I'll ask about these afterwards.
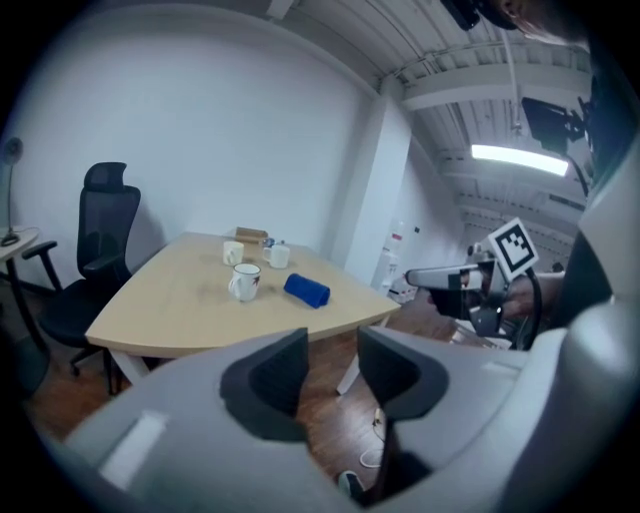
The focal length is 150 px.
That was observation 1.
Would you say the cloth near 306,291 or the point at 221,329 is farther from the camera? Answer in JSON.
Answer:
{"value": "cloth near 306,291"}
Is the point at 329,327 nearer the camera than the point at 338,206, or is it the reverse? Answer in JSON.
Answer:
{"value": "point at 329,327"}
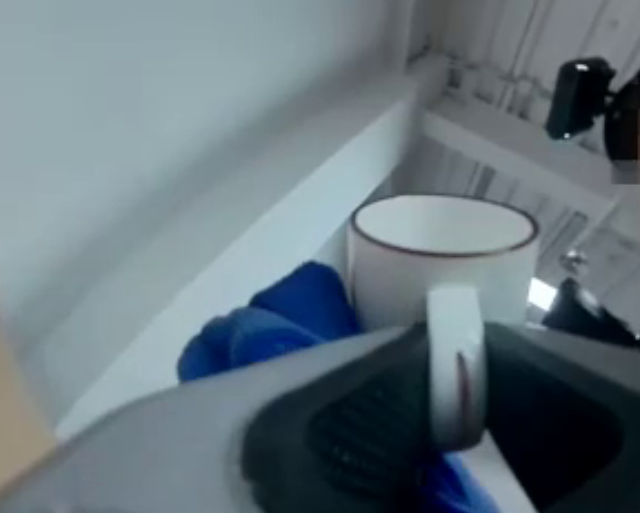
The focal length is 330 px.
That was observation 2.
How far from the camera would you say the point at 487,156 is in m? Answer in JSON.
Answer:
{"value_m": 1.700}
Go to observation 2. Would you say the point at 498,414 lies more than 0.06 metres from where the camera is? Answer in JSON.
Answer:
{"value": true}
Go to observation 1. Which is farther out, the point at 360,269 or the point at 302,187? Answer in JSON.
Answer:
{"value": "point at 360,269"}
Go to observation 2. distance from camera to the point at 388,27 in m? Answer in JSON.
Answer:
{"value_m": 1.369}
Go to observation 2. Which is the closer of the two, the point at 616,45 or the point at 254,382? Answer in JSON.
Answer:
{"value": "point at 254,382"}
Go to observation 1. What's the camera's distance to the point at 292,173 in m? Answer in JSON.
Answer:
{"value_m": 1.113}
